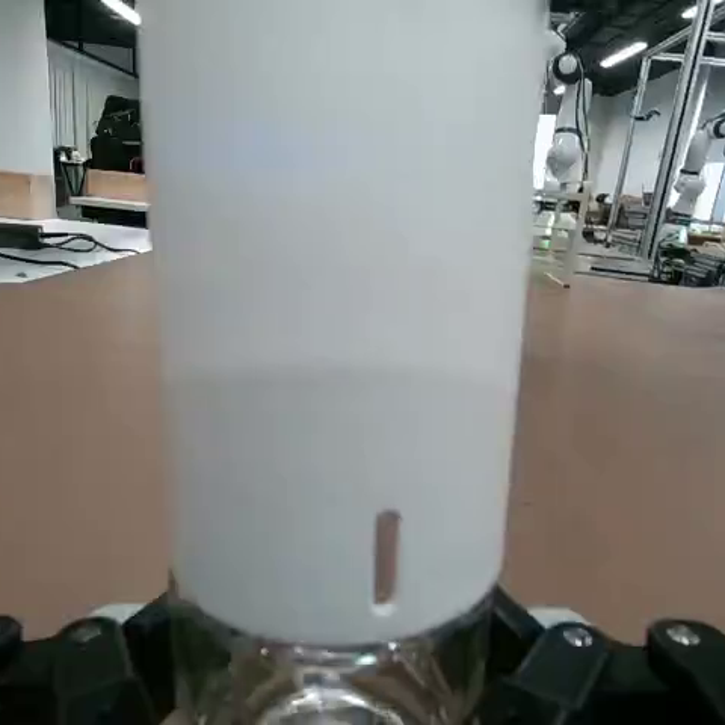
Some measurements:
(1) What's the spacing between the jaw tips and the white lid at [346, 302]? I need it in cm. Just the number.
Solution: 9.8
